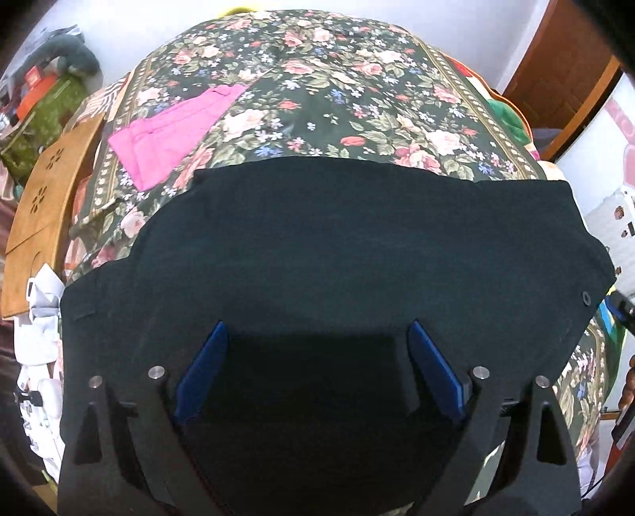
point (367,94)–the floral bedspread @ (318,87) distance - 7.3 centimetres
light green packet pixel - not in view
point (365,131) depth estimate - 26.4 centimetres
